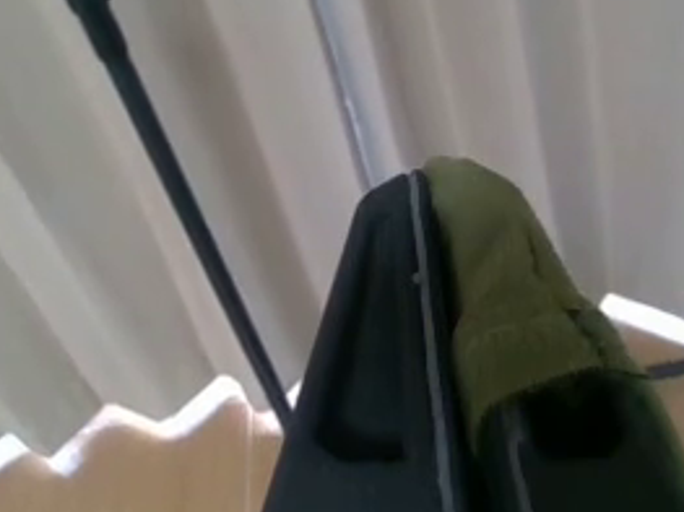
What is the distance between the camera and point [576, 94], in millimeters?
995 millimeters.
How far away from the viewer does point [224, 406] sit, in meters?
Roughly 1.398 meters.
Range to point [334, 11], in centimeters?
Roughly 87.6 centimeters.
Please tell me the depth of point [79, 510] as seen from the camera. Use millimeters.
About 1342 millimeters from the camera.
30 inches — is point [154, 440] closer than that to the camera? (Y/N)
N
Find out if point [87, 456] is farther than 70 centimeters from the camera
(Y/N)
Y
